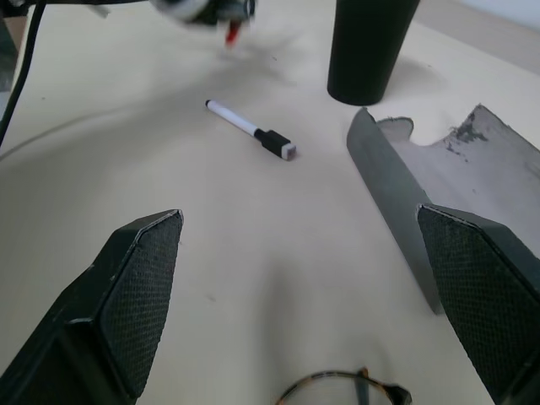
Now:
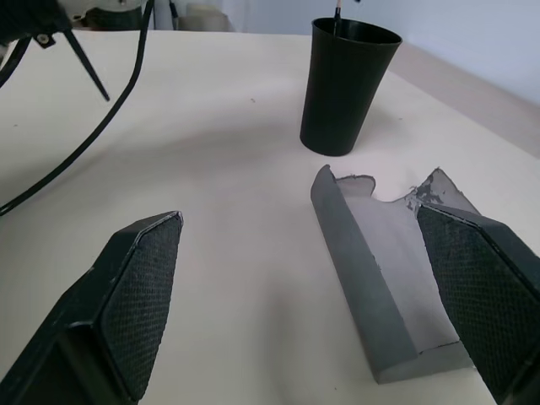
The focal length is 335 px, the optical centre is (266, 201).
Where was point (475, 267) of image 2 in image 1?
on the gripper
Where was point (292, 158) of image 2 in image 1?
[321, 109]
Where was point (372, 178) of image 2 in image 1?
[410, 120]
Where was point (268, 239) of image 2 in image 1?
[307, 186]
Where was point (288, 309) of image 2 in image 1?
[337, 250]
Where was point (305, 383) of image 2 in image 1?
[362, 318]
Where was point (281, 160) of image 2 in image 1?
[310, 112]
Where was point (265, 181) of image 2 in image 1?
[297, 133]
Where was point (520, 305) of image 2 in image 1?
on the gripper
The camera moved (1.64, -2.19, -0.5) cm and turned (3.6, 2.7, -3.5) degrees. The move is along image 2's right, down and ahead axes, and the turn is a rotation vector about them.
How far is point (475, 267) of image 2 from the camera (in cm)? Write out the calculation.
Match in image 1: it moves with the camera, so can't triangulate
Depth ≈ 7.4 cm
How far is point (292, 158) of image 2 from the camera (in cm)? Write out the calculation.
Match in image 1: (321, 109)
Lens distortion: small
Corrected for the turn = (321, 109) rotated by (-3.6, -2.7, 3.5) degrees = (309, 135)
Parallax in y = 135 - 158 = -23 px
Pixels from centre = 135 - 201 = -66 px
Depth = (focal length * move down - pixels from centre * move ahead) / parallax = (335 * (-2.19) - (-66) * (-0.5)) / (-23) = (-733.65 - 33) / (-23) = -766.65 / (-23) = 33.3 cm
